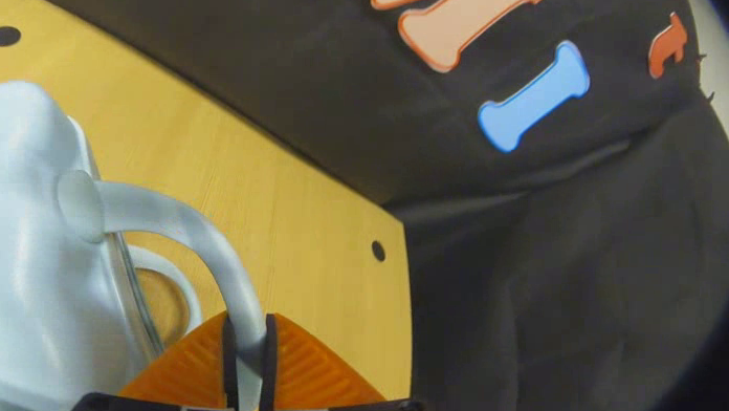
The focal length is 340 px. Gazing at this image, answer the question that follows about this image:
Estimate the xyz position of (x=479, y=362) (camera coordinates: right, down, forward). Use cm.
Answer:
(35.2, 47.9, 80.4)

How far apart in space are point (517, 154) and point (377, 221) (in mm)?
380

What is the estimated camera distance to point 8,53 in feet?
0.71

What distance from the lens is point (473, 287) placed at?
77.0 cm

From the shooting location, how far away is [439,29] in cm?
43.2

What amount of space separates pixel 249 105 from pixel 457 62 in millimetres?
368

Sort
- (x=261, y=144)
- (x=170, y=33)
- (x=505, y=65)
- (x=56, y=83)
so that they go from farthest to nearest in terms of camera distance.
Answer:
1. (x=261, y=144)
2. (x=505, y=65)
3. (x=170, y=33)
4. (x=56, y=83)

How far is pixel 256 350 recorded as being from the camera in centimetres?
12.1

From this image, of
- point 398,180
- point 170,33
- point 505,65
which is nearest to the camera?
point 170,33

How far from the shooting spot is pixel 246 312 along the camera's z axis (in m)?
0.12

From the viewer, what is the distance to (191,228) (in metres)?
0.12

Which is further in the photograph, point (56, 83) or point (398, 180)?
point (398, 180)

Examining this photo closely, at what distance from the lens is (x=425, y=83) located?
1.713ft

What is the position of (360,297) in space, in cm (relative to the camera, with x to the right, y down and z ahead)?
(0.1, 20.3, 64.0)

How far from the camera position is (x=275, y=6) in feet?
1.24

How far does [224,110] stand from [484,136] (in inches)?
20.11

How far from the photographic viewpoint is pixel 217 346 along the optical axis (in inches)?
4.11

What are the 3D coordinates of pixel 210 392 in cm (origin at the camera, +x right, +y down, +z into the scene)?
(-3.9, 6.3, 7.6)

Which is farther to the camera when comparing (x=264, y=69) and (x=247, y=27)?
(x=264, y=69)

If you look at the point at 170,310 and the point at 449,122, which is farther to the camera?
the point at 449,122

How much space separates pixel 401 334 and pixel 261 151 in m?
0.54

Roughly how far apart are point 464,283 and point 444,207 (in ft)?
0.73

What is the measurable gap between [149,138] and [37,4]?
39.7 centimetres
